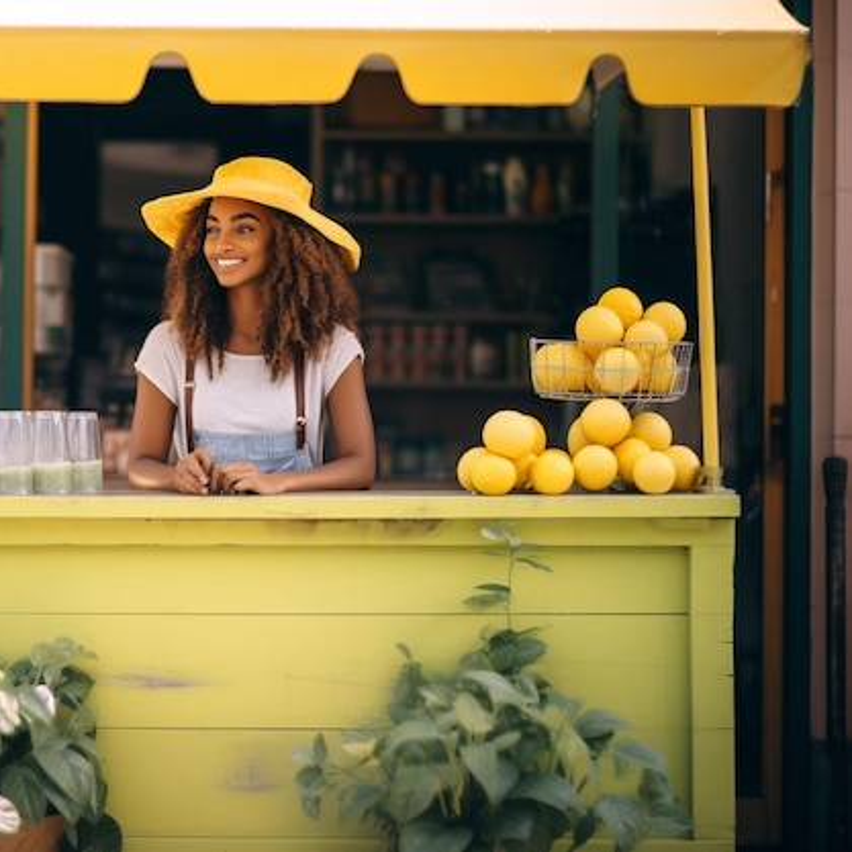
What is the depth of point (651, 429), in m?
3.979
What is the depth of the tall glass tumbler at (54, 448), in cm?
390.0
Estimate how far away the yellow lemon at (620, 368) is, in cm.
392.4
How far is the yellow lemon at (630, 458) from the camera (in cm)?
392.0
